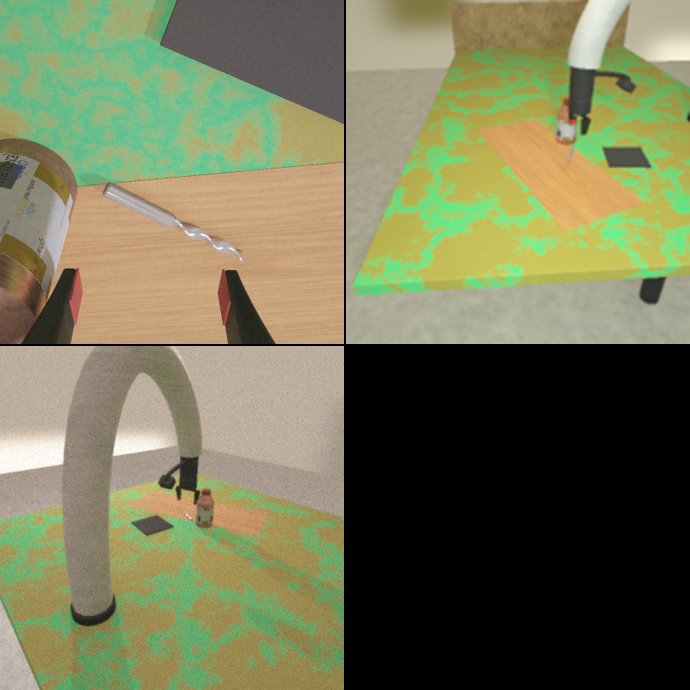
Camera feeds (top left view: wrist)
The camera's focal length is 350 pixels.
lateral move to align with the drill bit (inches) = right 0.3
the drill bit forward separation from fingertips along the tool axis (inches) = 2.3
